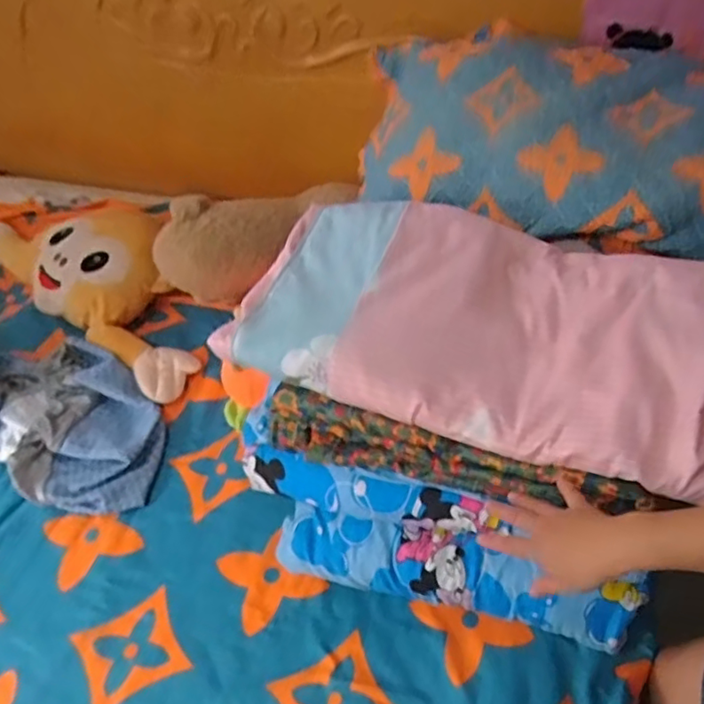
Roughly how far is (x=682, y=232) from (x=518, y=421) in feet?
1.236

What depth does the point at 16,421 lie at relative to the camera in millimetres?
1166

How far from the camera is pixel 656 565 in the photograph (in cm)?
41.8

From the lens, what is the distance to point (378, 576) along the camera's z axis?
0.773m

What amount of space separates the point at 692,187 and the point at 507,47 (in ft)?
1.117

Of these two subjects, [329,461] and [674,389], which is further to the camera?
[329,461]

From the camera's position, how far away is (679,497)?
0.536 metres

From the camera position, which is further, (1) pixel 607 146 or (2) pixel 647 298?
(1) pixel 607 146

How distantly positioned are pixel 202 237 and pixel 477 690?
0.858 meters

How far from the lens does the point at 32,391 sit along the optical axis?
3.967ft

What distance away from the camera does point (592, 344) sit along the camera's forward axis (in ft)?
2.185

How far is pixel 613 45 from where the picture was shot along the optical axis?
0.966 metres

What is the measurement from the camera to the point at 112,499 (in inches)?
40.50

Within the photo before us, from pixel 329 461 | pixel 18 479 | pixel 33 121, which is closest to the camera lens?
pixel 329 461

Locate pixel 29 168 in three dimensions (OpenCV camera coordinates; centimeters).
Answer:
(-76.5, -42.2, 174.8)

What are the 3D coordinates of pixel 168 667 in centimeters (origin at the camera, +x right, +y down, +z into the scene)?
(-25.9, 45.1, 83.9)

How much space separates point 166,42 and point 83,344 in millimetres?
579

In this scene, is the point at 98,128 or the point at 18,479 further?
the point at 98,128

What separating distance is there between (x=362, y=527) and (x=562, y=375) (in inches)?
13.44

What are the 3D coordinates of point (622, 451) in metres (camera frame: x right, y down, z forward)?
(0.270, 0.097, 0.550)

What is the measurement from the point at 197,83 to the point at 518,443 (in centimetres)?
105.6

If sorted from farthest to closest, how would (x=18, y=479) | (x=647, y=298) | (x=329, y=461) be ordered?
1. (x=18, y=479)
2. (x=329, y=461)
3. (x=647, y=298)

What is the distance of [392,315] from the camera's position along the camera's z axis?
2.306ft
